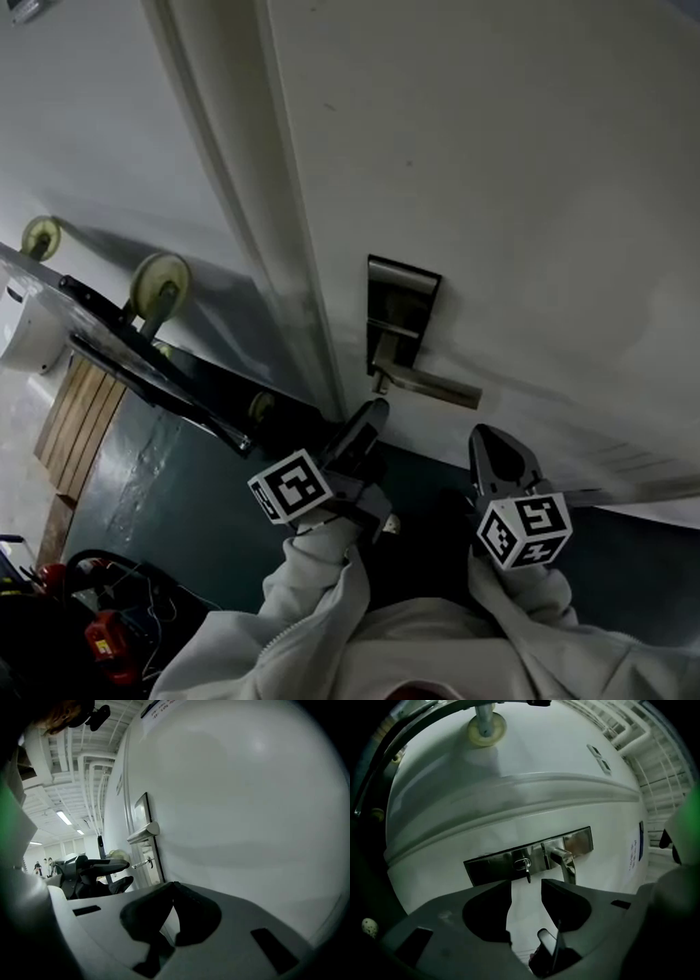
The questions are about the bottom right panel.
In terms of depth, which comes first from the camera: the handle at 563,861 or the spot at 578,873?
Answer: the handle at 563,861
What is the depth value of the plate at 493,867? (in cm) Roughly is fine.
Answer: 16 centimetres
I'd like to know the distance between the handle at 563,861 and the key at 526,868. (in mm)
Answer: 76 millimetres
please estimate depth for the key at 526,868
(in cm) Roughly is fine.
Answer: 17 centimetres
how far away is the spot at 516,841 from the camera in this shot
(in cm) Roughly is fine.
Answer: 17 centimetres
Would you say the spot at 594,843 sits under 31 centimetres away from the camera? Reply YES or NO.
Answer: YES
